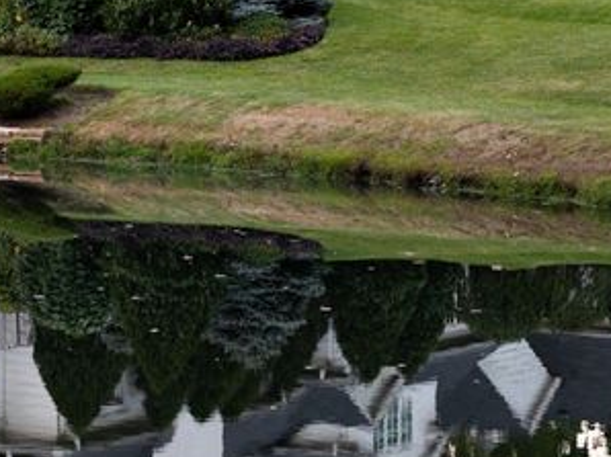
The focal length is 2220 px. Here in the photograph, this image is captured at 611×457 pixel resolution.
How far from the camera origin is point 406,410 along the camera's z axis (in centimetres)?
1681

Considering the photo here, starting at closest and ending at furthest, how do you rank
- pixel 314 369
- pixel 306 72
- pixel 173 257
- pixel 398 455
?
pixel 398 455, pixel 314 369, pixel 173 257, pixel 306 72

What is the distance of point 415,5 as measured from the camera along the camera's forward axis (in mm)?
41906

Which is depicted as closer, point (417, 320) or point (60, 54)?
point (417, 320)

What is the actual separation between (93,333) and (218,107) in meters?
14.1

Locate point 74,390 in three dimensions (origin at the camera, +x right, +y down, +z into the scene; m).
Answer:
(-1.80, 1.26, 17.31)

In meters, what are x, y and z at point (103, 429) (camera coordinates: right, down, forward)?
(-1.45, 1.44, 15.95)

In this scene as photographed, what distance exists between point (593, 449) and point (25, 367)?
5.18 meters

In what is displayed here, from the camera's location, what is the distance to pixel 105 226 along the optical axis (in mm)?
26298

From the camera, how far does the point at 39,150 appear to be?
33.6 m

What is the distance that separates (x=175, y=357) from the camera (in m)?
18.4

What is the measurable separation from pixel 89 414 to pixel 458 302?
5913 millimetres

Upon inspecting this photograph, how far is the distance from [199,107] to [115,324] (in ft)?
45.3

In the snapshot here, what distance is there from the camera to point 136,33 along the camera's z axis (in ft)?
128

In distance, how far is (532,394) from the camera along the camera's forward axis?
1737cm

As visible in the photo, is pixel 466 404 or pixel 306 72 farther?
pixel 306 72

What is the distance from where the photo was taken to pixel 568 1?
41.3 metres

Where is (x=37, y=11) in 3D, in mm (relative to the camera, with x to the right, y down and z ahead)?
(-4793, -3893, 39647)

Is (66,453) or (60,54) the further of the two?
(60,54)

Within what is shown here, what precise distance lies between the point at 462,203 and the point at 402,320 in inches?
314

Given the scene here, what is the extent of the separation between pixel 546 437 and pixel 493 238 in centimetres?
941

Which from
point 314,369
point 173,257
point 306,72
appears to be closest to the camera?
point 314,369

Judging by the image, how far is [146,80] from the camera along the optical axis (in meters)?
35.5
